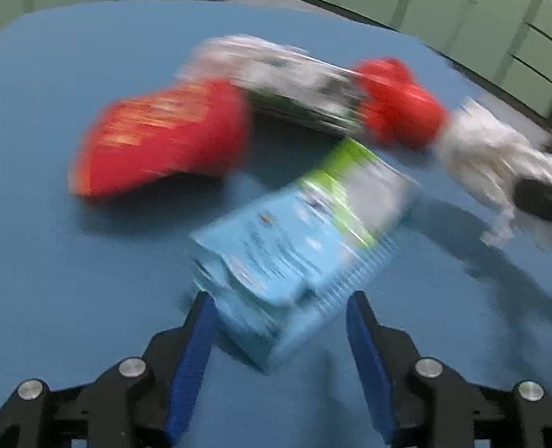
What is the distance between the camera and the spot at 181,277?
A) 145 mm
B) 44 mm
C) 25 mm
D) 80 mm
A
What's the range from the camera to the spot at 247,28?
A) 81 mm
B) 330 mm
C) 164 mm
B
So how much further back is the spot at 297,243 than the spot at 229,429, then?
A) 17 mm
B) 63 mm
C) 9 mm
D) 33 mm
D
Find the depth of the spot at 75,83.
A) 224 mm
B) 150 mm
A
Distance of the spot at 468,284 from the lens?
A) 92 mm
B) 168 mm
B
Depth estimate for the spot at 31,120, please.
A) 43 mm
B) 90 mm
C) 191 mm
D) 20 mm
C
